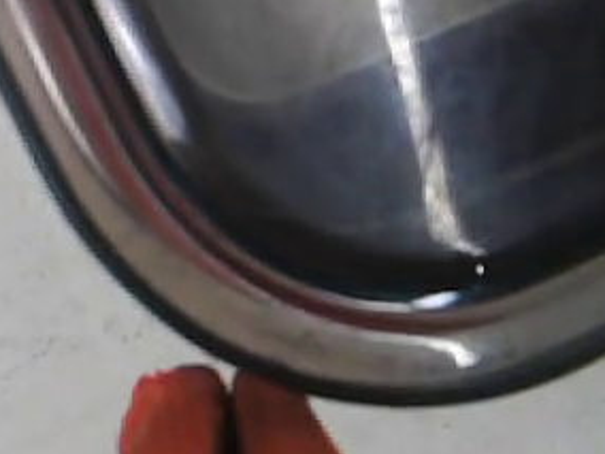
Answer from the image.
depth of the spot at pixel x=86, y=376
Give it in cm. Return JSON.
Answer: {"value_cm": 18.0}
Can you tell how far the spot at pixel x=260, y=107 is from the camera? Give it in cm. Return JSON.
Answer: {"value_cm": 17.5}
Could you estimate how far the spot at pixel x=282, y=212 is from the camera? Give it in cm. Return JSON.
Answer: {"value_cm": 17.8}
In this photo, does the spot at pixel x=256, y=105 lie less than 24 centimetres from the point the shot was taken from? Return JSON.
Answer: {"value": true}
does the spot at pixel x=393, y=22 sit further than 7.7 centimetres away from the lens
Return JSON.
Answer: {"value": true}
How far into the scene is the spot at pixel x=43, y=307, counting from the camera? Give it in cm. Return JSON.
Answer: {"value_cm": 17.5}
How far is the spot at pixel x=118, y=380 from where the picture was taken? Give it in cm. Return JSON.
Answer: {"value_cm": 18.1}
